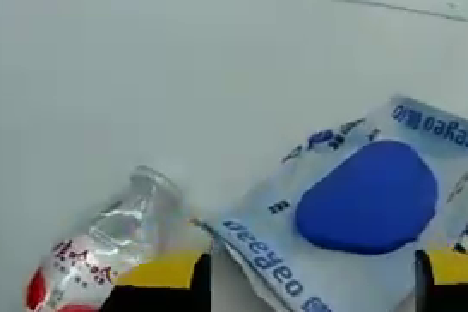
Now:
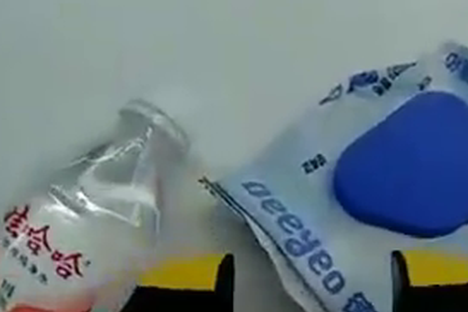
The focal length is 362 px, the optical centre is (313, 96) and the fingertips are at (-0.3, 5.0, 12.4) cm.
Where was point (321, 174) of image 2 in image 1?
[285, 214]
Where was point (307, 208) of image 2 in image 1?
[273, 237]
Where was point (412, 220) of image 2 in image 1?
[361, 241]
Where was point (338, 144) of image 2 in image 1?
[299, 191]
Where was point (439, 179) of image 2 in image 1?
[383, 208]
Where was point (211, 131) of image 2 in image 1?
[199, 184]
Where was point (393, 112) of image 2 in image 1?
[344, 161]
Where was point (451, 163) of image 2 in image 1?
[395, 194]
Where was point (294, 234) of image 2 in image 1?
[261, 253]
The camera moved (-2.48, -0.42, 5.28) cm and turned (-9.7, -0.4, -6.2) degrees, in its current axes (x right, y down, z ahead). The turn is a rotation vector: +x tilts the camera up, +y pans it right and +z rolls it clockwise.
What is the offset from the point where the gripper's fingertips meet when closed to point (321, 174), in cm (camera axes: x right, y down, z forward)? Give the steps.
Match in image 1: (285, 214)
Lens distortion: small
With the camera's turn undone = (285, 214) rotated by (9.7, 0.4, 6.2) degrees = (280, 146)
Parallax in x = 280 − 321 = -41 px
Pixels from centre = 280 − 313 = -33 px
Depth = (focal length × move right − pixels from centre × move ahead) / parallax = (362 × (-2.48) − (-33) × 5.28) / (-41) = (-897.76 − (-174.24)) / (-41) = -723.52 / (-41) = 17.6 cm
Right of the camera = (x − centre x) × depth / focal length = (321 − 313) × 17.6 / 362 = 0.4 cm
Down from the camera = (y − centre y) × depth / focal length = (174 − 96) × 17.6 / 362 = 3.8 cm
From the fingertips = (right, down, depth) − fingertips = (0.4, 3.8, 17.6) − (-0.3, 5.0, 12.4) = (0.7, -1.2, 5.2) cm
Between the fingers? no
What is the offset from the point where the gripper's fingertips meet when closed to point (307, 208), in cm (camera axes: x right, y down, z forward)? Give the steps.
Match in image 1: (273, 237)
Lens distortion: too large to triangulate
Estimated depth ≈ 14.9 cm
Right of the camera ≈ -0.2 cm
Down from the camera ≈ 4.8 cm
From the fingertips = (right, down, depth) − fingertips = (-0.2, 4.8, 14.9) − (-0.3, 5.0, 12.4) = (0.1, -0.2, 2.5) cm
Between the fingers? no
